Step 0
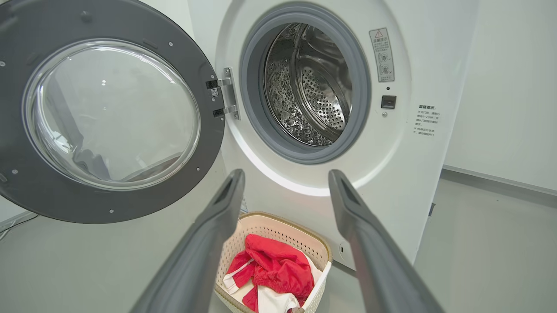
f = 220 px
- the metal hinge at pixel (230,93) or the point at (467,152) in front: metal hinge at pixel (230,93)
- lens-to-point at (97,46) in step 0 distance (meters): 0.360
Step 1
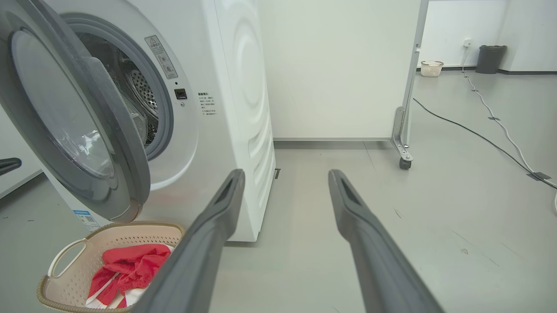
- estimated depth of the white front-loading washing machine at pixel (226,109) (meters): 0.421
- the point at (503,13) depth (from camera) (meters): 2.128
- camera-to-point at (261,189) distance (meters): 0.692
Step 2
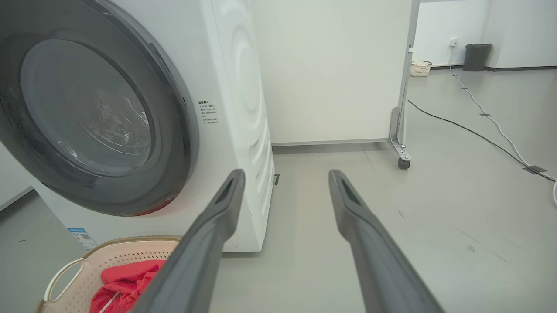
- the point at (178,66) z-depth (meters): 0.369
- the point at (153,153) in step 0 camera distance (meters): 0.421
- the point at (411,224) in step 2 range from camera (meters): 0.658
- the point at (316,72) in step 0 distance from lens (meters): 0.787
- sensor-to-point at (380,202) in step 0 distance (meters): 0.411
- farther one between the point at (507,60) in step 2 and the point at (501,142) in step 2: point at (507,60) in step 2
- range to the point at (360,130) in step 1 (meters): 1.023
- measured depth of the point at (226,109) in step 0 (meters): 0.568
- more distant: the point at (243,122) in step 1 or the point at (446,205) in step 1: point at (446,205) in step 1
